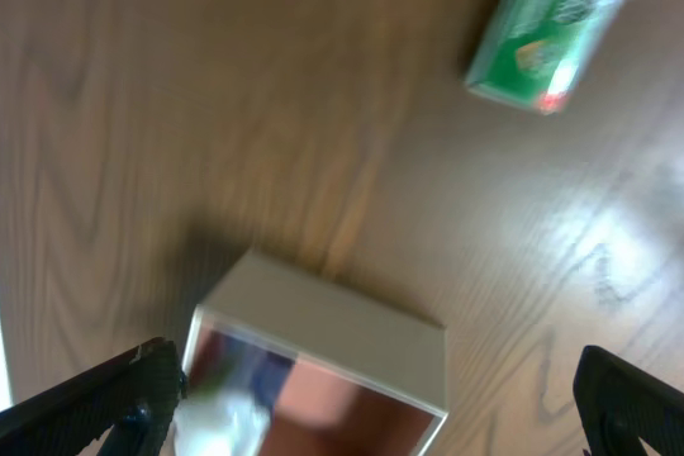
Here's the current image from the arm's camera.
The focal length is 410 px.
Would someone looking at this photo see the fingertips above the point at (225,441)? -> Yes.
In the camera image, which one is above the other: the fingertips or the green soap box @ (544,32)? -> The green soap box @ (544,32).
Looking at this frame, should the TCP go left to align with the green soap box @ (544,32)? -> No.
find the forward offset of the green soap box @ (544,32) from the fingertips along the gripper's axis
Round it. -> 0.19 meters.
